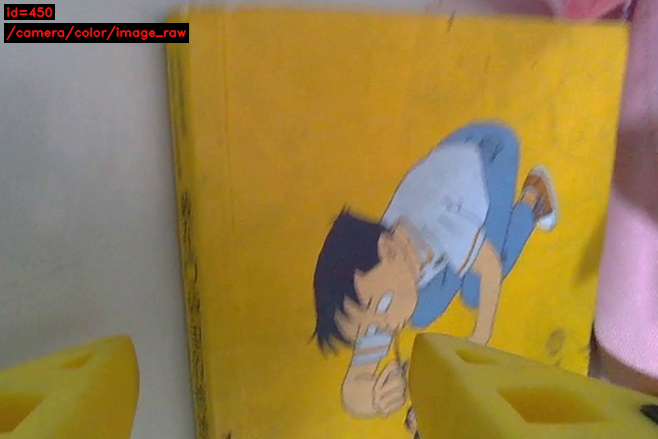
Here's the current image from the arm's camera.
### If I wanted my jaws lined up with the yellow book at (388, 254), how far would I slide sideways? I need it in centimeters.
right: 3.0cm

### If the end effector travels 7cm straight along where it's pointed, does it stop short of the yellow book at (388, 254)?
no

